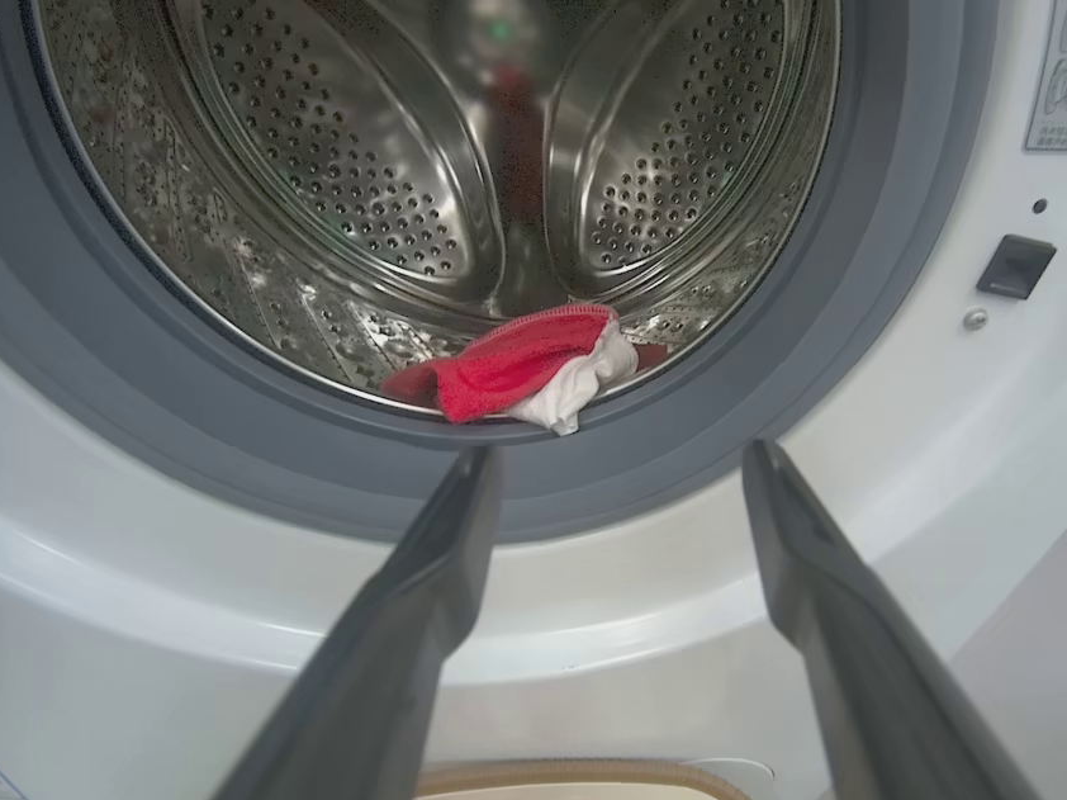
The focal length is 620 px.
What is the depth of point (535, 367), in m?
0.31
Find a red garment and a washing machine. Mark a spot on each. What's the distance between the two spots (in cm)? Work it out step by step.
Red garment: pixel (504, 367), depth ≈ 30.5 cm
Washing machine: pixel (928, 157), depth ≈ 18.9 cm
Gap in the image plane ≈ 16.4 cm
Depth gap = 30.5 − 18.9 = 11.6 cm
Distance = √(gap in the image plane² + depth gap²) = √(16.4² + 11.6²) = 20.1 cm
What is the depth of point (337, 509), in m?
0.25
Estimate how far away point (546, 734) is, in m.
0.34
